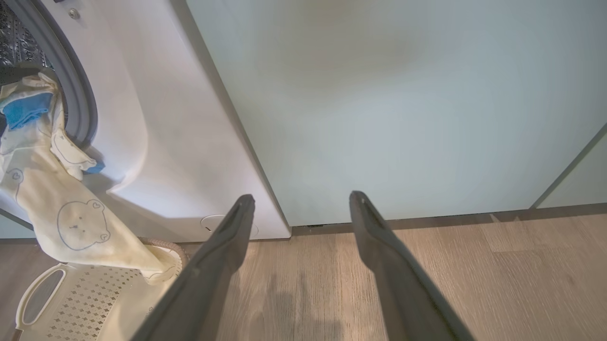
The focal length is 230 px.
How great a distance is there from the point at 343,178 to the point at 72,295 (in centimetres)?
54.3

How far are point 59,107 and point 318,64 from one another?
35.1cm

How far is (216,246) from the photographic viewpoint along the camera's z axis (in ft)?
0.244

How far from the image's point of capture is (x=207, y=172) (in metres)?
0.324

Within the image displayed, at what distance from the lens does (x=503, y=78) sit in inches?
8.29

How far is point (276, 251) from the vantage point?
495 mm

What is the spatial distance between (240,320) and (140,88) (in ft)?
1.353

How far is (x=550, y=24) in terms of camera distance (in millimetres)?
173

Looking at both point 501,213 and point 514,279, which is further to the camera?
point 501,213

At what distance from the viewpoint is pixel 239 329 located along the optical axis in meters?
0.413

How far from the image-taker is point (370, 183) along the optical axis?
335 mm

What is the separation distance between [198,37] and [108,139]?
222 millimetres

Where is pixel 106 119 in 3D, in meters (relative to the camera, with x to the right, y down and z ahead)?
(-0.244, -0.065, 0.280)

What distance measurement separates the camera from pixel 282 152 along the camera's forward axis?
0.290 m

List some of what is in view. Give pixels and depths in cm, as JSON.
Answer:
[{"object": "washing machine", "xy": [166, 142], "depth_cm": 28.2}]

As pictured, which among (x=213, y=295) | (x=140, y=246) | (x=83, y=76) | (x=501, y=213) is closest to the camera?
(x=213, y=295)

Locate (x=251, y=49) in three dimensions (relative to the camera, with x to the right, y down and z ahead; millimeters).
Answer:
(-45, -104, 197)

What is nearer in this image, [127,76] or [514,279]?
[127,76]
